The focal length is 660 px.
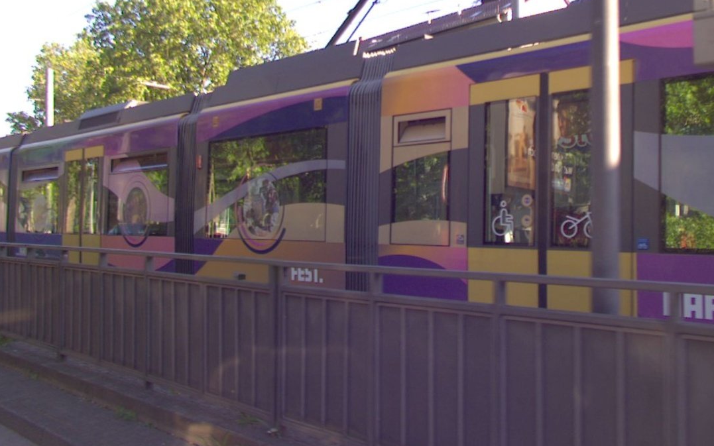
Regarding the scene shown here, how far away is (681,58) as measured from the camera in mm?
4609

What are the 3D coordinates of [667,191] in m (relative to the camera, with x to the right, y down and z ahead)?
(2.26, -0.22, 4.68)

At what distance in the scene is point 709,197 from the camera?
4.48 meters

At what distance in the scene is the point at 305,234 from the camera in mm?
7481

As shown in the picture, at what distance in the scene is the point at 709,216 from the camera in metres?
4.48

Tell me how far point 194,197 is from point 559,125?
4859 millimetres

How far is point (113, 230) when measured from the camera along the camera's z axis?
1058 cm

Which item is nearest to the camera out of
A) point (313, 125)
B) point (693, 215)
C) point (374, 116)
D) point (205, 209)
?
point (693, 215)

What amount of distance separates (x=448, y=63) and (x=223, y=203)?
3.65 m

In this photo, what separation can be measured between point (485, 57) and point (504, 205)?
1.55 metres

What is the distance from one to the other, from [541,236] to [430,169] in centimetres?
136

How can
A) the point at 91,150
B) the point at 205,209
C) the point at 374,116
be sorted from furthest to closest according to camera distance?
the point at 91,150, the point at 205,209, the point at 374,116

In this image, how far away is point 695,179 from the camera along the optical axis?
4555mm

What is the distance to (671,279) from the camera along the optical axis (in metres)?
4.65

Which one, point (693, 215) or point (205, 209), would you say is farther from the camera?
point (205, 209)

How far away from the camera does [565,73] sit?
5.28m

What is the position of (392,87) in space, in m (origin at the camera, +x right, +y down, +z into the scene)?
(0.36, -1.33, 6.61)

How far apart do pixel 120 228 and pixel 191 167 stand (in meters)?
2.12

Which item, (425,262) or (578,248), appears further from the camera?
(425,262)

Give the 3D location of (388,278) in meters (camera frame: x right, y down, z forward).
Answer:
(0.32, 0.54, 6.64)

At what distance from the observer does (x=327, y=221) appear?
23.7 feet

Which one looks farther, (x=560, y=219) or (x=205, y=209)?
(x=205, y=209)

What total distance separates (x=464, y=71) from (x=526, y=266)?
5.98ft
